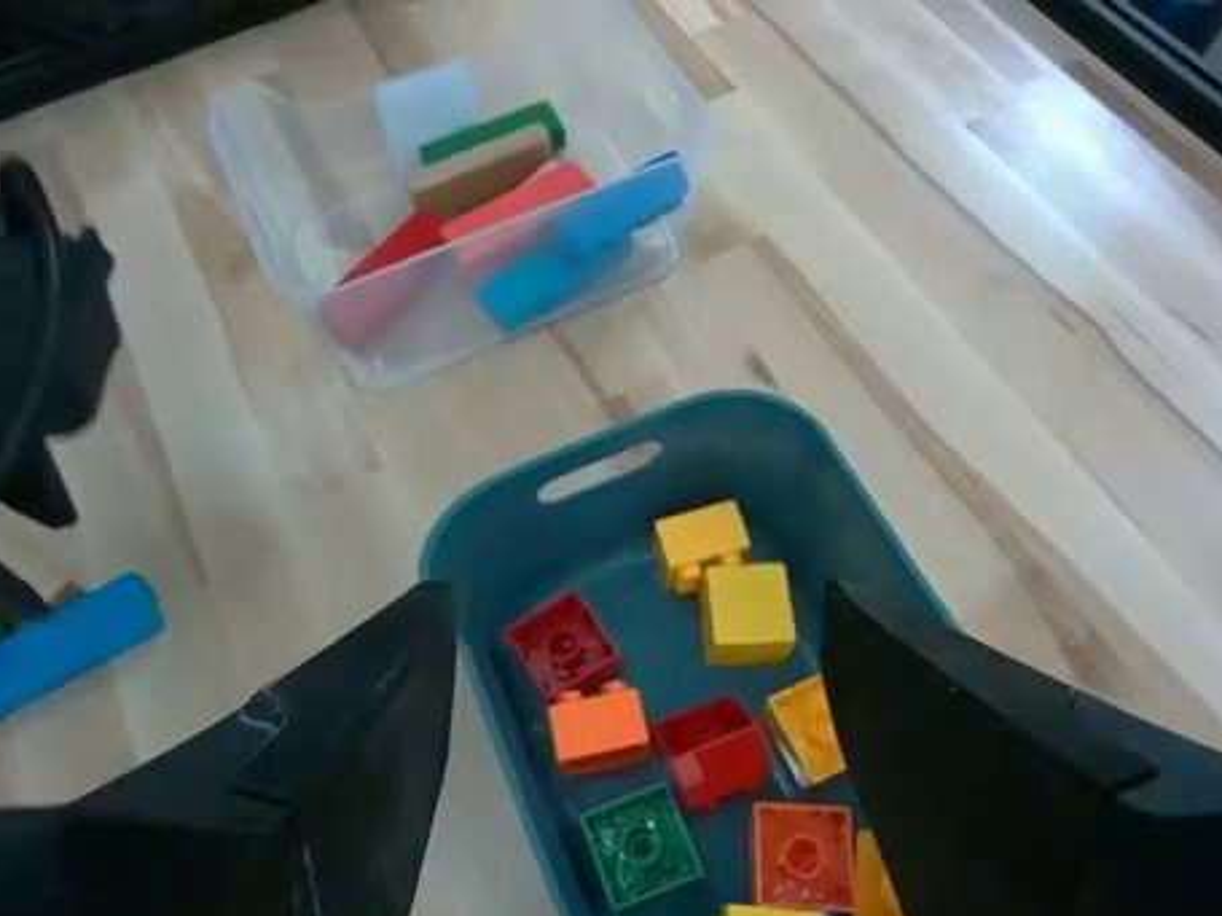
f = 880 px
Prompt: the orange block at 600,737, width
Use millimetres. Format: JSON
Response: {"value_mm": 31}

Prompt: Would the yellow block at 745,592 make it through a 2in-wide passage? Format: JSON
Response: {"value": true}

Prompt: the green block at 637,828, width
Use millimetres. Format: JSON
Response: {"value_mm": 32}

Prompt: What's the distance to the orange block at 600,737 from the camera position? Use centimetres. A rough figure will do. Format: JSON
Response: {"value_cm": 30}

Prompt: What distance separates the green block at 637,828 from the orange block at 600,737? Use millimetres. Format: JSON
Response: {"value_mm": 33}

